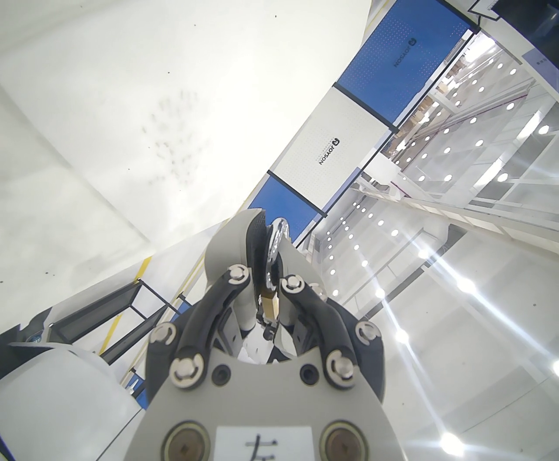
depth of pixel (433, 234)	8.3 metres
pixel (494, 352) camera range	4.9 metres
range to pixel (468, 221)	7.2 metres
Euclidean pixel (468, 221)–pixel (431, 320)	3.8 metres
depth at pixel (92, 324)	1.7 metres
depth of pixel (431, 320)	6.8 metres
